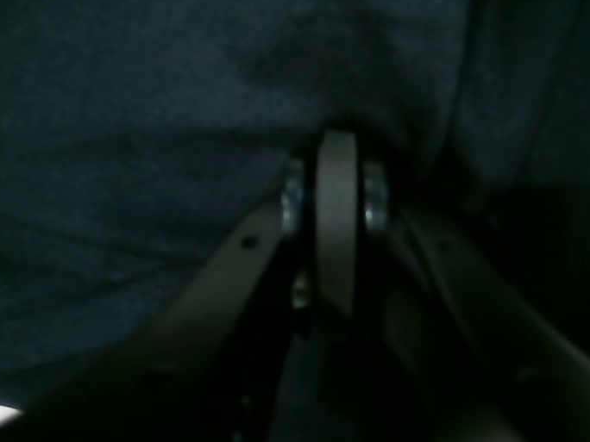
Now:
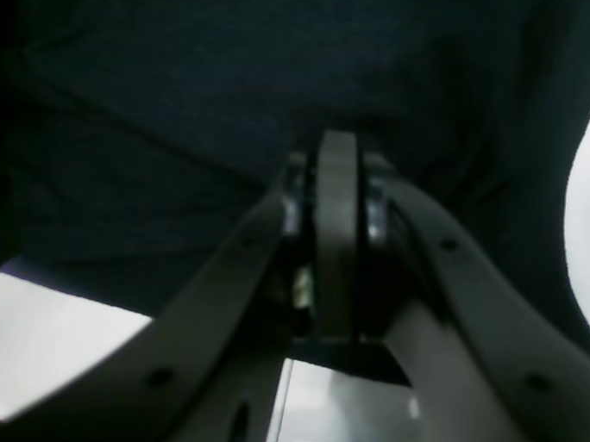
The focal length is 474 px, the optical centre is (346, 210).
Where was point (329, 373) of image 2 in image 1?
hidden
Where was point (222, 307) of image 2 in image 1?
on the gripper
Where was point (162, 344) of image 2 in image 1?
on the gripper
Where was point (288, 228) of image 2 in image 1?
on the gripper
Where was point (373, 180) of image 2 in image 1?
on the gripper
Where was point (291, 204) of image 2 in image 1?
on the gripper
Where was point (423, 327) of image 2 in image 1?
on the gripper
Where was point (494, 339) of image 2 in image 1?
on the gripper
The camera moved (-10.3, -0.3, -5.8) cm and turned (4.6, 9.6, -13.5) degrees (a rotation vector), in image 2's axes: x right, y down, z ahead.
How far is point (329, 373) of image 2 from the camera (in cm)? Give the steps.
Same point in image 1: hidden, so can't triangulate
Depth by eye ≈ 20.6 cm
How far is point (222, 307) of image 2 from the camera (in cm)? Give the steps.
Same point in image 1: it moves with the camera, so can't triangulate
Depth by eye ≈ 7.0 cm
